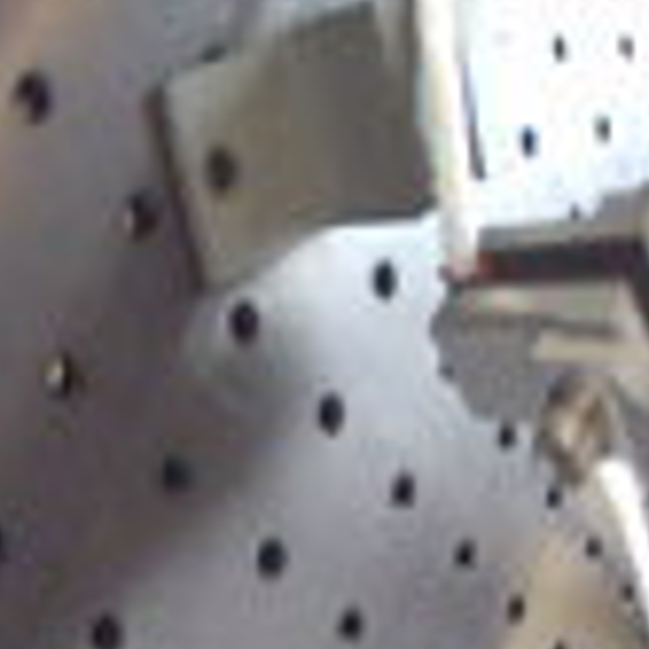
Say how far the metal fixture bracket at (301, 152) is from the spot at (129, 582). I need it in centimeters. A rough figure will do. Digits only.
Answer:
7
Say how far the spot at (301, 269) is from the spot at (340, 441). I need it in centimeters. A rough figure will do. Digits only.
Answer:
3
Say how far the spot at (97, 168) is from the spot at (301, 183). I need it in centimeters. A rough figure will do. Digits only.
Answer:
4
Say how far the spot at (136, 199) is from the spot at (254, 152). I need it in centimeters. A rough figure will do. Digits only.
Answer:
2
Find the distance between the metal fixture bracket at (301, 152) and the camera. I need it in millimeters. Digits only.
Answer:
151
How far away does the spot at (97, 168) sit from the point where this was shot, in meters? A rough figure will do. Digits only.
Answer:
0.13
